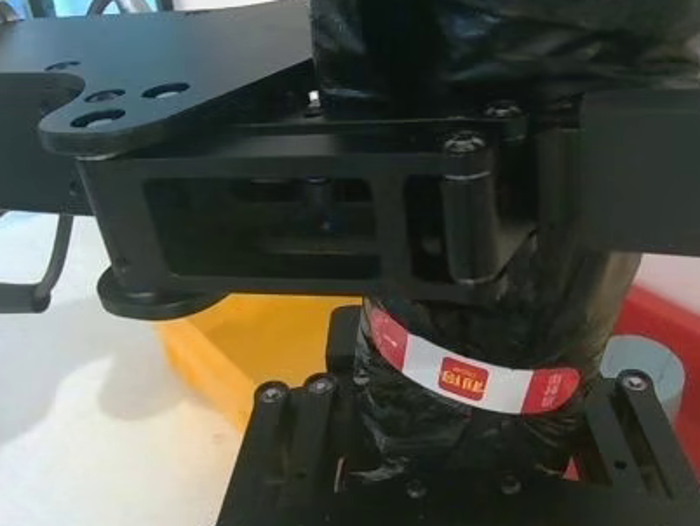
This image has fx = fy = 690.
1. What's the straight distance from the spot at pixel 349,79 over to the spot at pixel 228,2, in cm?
Just about 73.9 centimetres.
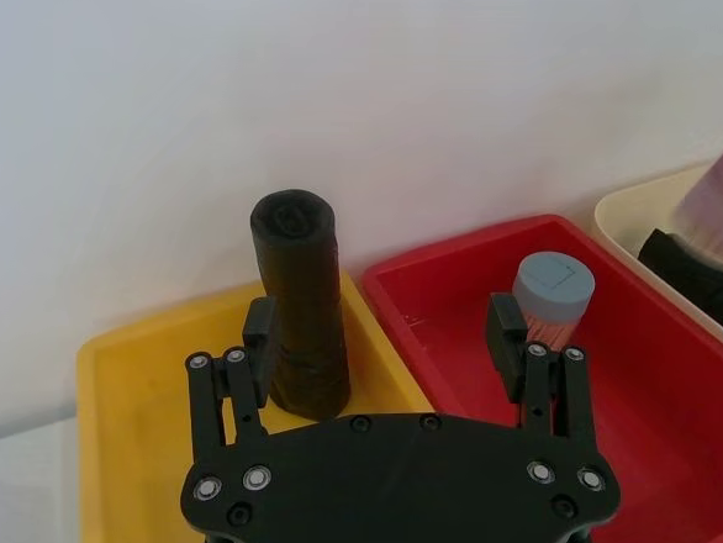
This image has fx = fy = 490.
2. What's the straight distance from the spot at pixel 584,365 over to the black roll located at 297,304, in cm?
Just about 15.0 centimetres.
